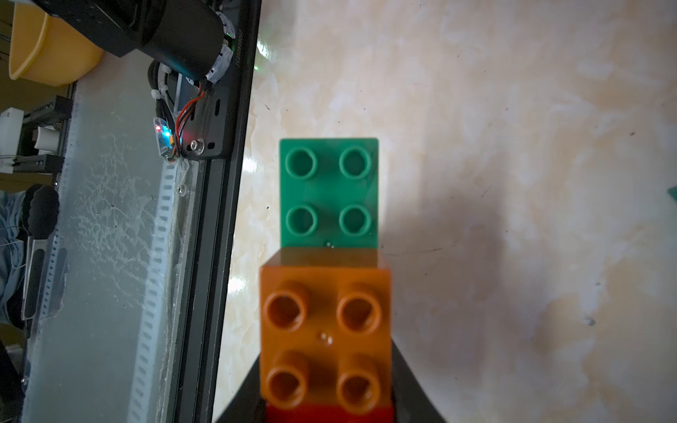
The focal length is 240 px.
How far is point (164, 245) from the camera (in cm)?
26.0
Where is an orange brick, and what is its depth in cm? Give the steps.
Pixel: (325, 288)
Edges: (261, 330), (390, 330)
Apparent size = 390 - 261 = 129 px
Real size: about 3.2 cm
Distance = focal length * real size / apparent size = 240 * 3.2 / 129 = 6.0 cm
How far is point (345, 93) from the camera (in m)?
0.172
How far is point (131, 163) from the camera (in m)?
0.320
